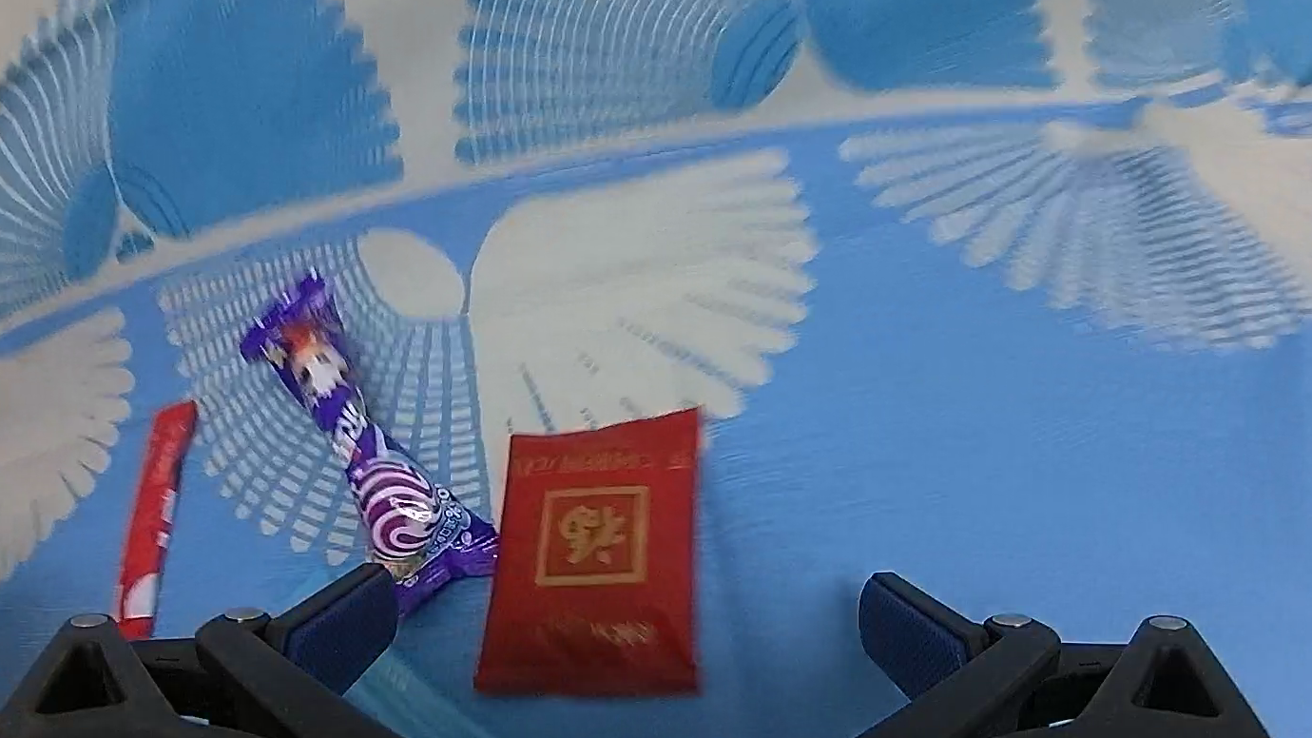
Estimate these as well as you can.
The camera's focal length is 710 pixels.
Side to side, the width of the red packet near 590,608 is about 51 millimetres.
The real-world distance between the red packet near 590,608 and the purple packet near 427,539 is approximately 48 millimetres.
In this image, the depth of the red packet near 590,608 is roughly 168 millimetres.
